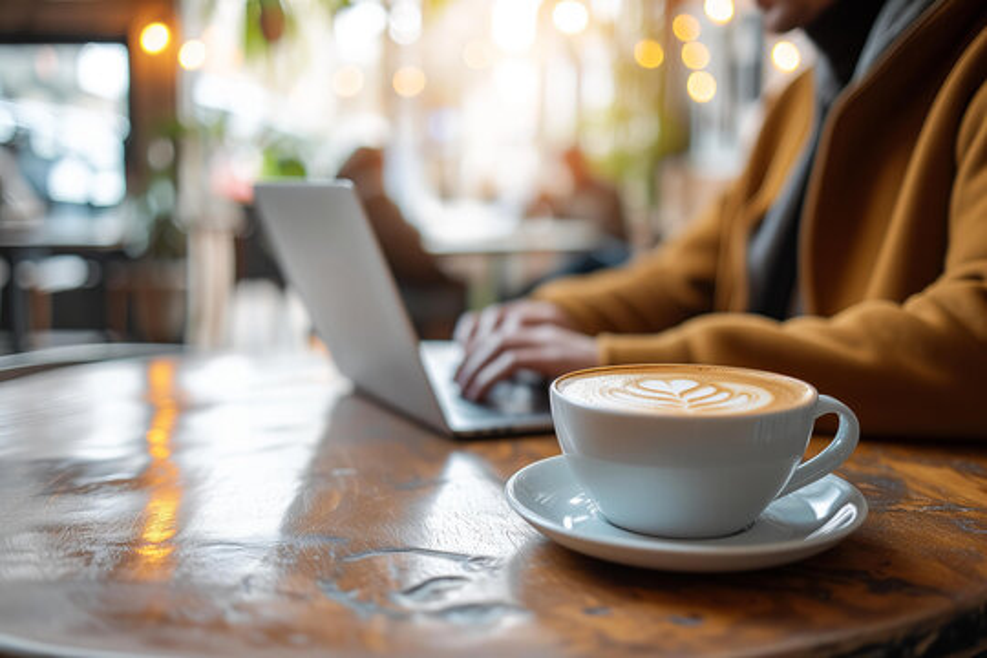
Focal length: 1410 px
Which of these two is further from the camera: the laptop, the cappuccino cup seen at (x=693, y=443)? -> The laptop.
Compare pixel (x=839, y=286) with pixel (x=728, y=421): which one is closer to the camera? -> Pixel (x=728, y=421).
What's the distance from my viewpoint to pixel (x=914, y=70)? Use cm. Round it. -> Roughly 101 centimeters.
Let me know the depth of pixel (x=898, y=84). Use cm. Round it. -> Roughly 102 centimeters.
